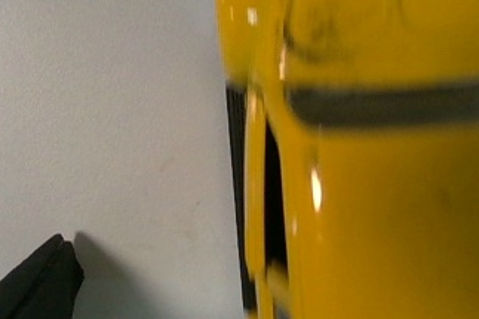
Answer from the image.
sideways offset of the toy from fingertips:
Right 11 mm
